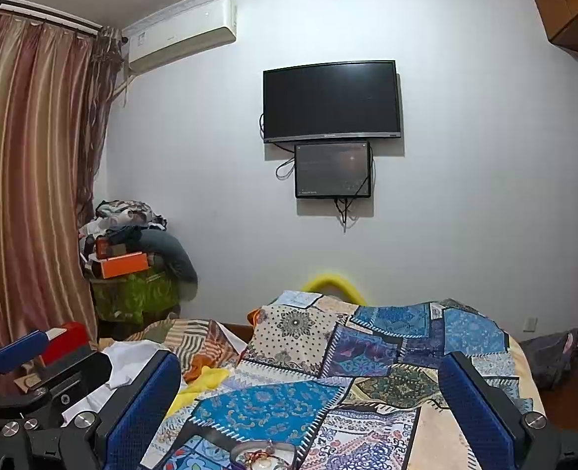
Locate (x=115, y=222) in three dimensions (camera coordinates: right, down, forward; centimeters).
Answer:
(-106.7, -10.4, 167.2)

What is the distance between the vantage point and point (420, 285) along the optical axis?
1.542 meters

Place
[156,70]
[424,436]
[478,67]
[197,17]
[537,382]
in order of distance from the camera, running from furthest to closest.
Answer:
[156,70]
[197,17]
[478,67]
[537,382]
[424,436]

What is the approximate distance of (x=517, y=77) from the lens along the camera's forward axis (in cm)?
121.6

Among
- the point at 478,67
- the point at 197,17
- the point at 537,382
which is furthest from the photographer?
the point at 197,17

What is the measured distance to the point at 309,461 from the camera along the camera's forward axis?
0.371m

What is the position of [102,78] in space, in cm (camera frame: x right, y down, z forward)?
(-144.1, -124.7, 182.3)

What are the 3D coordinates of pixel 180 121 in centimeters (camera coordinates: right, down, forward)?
(-71.7, -76.4, 185.2)

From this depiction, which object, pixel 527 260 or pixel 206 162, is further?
pixel 206 162

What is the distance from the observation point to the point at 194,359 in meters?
1.057

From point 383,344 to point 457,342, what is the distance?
221 mm

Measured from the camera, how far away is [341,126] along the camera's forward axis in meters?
1.497

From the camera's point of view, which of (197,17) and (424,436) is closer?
(424,436)

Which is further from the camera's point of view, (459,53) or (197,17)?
(197,17)

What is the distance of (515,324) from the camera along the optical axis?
1.383m

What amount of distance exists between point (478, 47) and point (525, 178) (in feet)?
2.616

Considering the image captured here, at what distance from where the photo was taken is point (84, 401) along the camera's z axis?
25.29 inches

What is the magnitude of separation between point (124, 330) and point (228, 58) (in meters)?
1.794

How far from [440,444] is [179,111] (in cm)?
212.4

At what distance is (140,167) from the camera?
1982mm

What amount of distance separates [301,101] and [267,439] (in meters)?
1.538

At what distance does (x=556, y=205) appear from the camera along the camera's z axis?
1.234 meters

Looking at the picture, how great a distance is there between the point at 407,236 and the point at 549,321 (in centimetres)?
109.0
